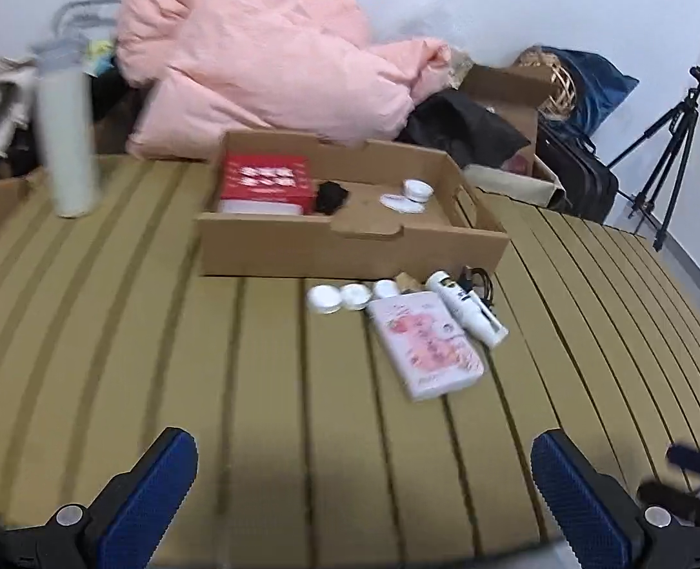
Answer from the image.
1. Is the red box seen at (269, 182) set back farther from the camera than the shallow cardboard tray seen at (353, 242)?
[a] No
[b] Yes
b
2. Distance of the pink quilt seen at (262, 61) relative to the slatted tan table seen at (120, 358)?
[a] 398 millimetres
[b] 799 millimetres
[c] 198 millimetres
a
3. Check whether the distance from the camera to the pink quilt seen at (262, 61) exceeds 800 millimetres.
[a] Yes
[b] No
b
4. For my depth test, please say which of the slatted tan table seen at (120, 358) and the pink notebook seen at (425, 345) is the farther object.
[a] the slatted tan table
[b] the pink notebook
b
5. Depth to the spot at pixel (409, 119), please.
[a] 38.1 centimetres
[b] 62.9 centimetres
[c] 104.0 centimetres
b
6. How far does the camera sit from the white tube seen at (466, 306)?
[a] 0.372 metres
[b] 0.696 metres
a
